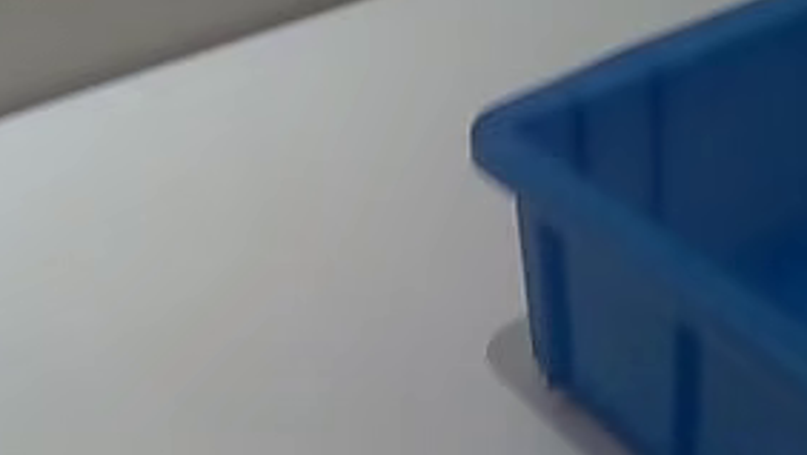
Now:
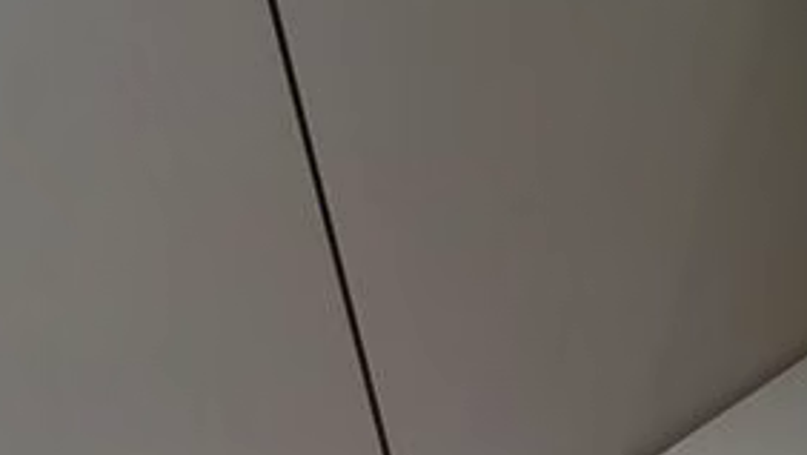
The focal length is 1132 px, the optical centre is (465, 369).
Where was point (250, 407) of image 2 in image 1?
out of view
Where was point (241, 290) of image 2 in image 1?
out of view
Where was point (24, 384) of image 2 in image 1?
out of view
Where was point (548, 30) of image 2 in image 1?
out of view
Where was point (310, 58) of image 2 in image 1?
out of view
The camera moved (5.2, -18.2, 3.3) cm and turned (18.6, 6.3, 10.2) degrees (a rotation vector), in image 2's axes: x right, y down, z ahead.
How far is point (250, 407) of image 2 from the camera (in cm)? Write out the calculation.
Same point in image 1: out of view, so can't triangulate
Depth: about 50.3 cm
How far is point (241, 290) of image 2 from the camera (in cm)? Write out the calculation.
Same point in image 1: out of view, so can't triangulate
Depth: about 48.9 cm
